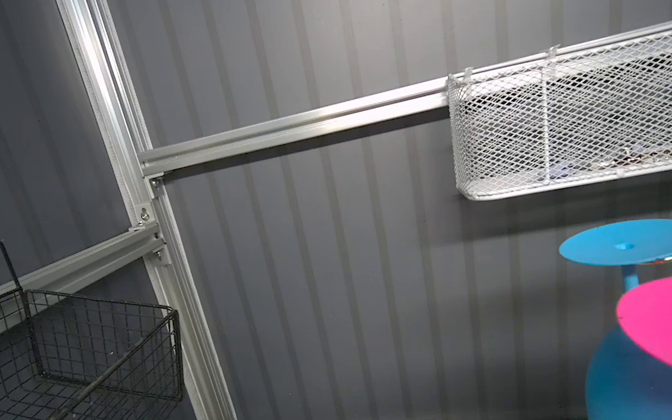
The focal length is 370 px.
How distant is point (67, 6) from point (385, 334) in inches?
23.07

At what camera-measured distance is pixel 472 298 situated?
531mm

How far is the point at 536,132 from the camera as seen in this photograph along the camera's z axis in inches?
14.19

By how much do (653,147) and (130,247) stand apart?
598mm

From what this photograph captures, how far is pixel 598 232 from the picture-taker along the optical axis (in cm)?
29.3

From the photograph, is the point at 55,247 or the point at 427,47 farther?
the point at 427,47

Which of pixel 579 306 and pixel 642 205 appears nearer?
pixel 642 205

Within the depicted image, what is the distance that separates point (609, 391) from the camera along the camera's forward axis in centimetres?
26.7

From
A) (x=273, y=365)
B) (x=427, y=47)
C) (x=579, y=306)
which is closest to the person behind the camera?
(x=427, y=47)

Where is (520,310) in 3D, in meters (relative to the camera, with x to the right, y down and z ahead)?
(0.256, 0.134, 0.527)

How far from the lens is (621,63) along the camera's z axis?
0.38 m

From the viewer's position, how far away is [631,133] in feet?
1.28

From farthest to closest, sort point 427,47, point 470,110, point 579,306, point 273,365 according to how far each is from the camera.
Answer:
point 273,365 > point 579,306 > point 427,47 > point 470,110

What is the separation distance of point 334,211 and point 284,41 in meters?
0.21

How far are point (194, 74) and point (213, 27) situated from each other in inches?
2.40

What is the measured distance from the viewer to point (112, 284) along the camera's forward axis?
460 millimetres

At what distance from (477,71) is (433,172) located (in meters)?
0.12

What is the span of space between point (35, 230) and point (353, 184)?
37.1cm

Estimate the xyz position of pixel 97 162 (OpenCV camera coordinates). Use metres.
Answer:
(-0.314, -0.057, 0.485)

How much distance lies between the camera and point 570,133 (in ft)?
1.25

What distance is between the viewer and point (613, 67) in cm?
37.7

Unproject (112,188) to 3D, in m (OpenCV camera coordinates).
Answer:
(-0.305, -0.026, 0.500)

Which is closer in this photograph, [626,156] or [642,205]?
[626,156]
